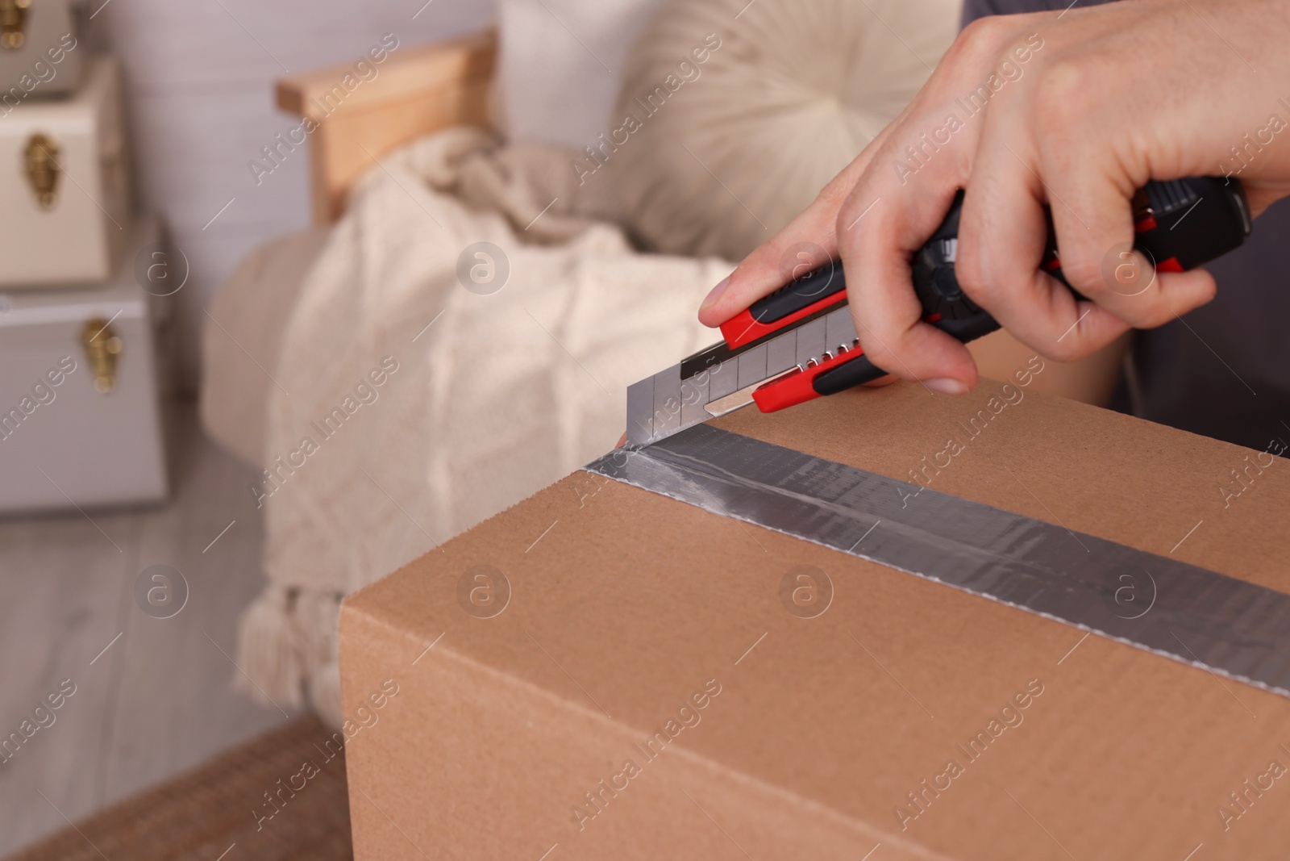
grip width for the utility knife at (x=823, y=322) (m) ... 0.034
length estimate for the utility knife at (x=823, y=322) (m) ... 0.185
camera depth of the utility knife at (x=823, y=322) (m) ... 0.507
